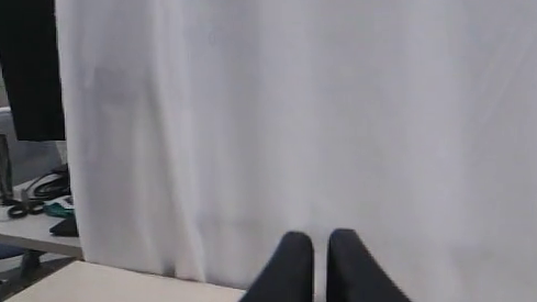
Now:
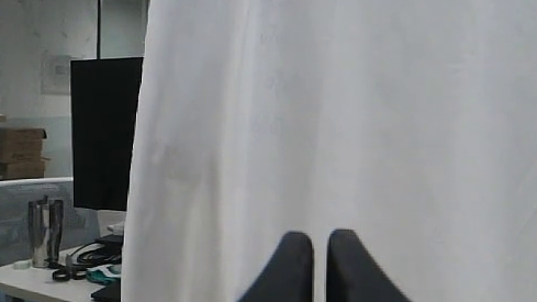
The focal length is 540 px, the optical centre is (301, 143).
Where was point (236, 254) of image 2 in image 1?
[190, 176]
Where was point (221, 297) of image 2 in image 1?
[181, 222]
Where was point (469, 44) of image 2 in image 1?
out of view
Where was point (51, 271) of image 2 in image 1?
[6, 209]
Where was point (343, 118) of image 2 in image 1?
[285, 19]
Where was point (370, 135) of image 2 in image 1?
[317, 37]
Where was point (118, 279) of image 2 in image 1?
[74, 211]
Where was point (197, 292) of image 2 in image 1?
[155, 219]
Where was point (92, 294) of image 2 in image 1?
[51, 229]
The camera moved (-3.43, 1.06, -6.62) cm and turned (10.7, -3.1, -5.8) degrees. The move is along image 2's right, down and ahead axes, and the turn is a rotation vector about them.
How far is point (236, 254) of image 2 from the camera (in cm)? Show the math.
Same point in image 1: (190, 176)
Lens distortion: small
Without the rotation = (190, 176) rotated by (-10.7, 3.1, 5.8) degrees = (210, 268)
Parallax in x = 210 - 236 = -26 px
Pixels from centre = 210 - 301 = -91 px
Depth = (focal length * move right - pixels from centre * move ahead) / parallax = (540 * (-3.43) - (-91) * (-6.62)) / (-26) = (-1852.2 - 602.42) / (-26) = -2454.62 / (-26) = 94.4 cm
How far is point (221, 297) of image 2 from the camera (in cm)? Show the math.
Same point in image 1: (181, 222)
Lens distortion: small
Without the rotation = (181, 222) rotated by (-10.7, 3.1, 5.8) degrees = (194, 316)
Parallax in x = 194 - 221 = -27 px
Pixels from centre = 194 - 301 = -107 px
Depth = (focal length * move right - pixels from centre * move ahead) / parallax = (540 * (-3.43) - (-107) * (-6.62)) / (-27) = (-1852.2 - 708.34) / (-27) = -2560.54 / (-27) = 94.8 cm
